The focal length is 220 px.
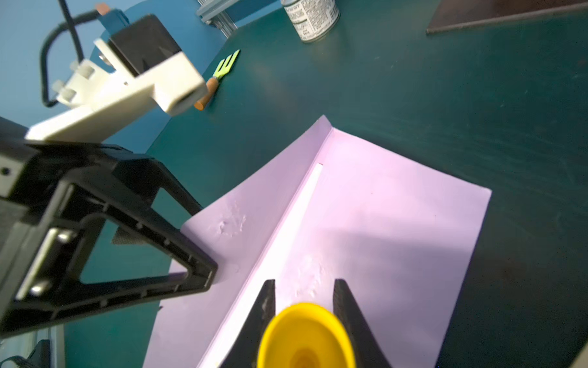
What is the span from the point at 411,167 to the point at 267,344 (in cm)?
15.5

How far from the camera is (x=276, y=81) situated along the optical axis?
1.175 ft

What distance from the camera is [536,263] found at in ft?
0.371

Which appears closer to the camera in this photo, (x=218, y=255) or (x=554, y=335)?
(x=554, y=335)

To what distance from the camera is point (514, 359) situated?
0.344 ft

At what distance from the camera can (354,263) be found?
16.1cm

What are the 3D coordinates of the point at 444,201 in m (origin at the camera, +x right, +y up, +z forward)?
(0.103, -0.011, 0.148)

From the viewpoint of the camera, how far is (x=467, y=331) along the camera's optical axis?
4.59 inches

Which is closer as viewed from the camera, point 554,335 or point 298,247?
point 554,335

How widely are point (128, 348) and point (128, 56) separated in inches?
11.09

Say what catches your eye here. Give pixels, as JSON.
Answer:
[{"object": "glue stick", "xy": [305, 341]}]

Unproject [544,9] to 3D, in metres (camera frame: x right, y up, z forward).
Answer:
(0.206, 0.133, 0.165)

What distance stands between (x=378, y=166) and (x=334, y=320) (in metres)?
0.144

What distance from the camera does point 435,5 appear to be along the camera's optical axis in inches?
9.39

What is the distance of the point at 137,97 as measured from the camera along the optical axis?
123 mm

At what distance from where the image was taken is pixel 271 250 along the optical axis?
201 mm
